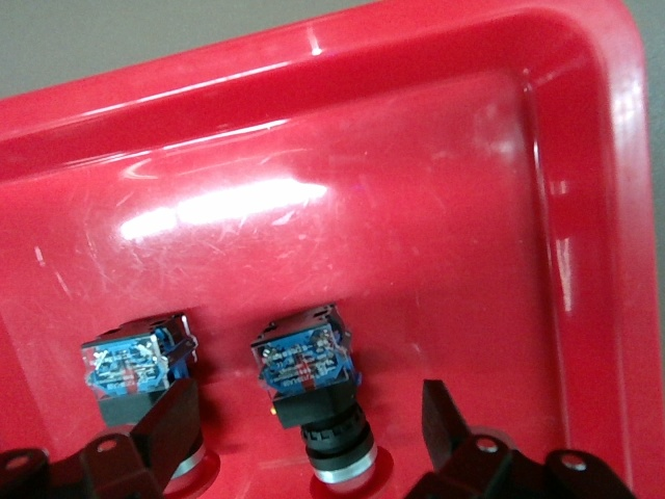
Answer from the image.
Q1. tool tip to the red tray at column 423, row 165, distance please
A1. Roughly 10.8 cm

